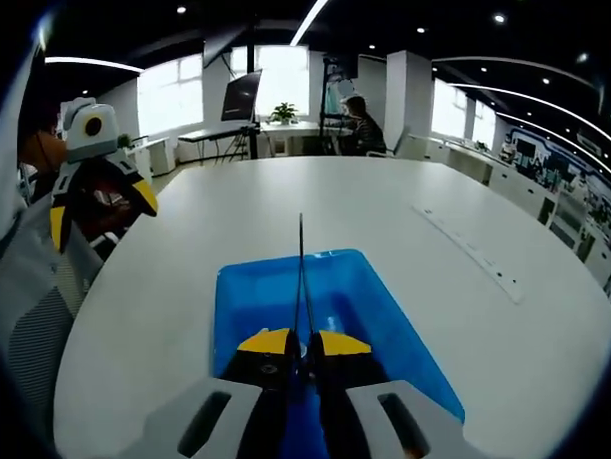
Operator: Roughly how far is the surface at (455,167) from the blue container seen at (235,307) in the actual scene?
(a) 1.6 m (b) 6.9 m (c) 3.3 m (d) 14.4 m
Robot: (c)
Operator: The thin metal tweezers seen at (301,277) — depth?
(a) 0.3 m (b) 0.1 m (c) 0.2 m
Robot: (c)
Operator: Is the blue container seen at (235,307) more in the foreground than the white power strip seen at (470,250)?
(a) No (b) Yes
Robot: (b)
Operator: Along the viewing direction, how far away is the surface at (196,71)?
(a) 4.8 m (b) 3.1 m
Robot: (b)
Operator: Camera-to-surface at (455,167) range?
(a) 3.9 m (b) 2.4 m (c) 1.4 m
Robot: (b)
Operator: depth of the surface at (380,104)
(a) 14.6 m (b) 4.0 m (c) 27.7 m (d) 7.7 m
Robot: (b)
Operator: For this image, is the surface at (432,144) less than 5.3 m away from the camera?
(a) No (b) Yes
Robot: (b)
Operator: how far is it the white power strip seen at (470,250) to the surface at (189,170)
(a) 0.8 m (b) 7.2 m (c) 3.5 m (d) 1.7 m
Robot: (a)
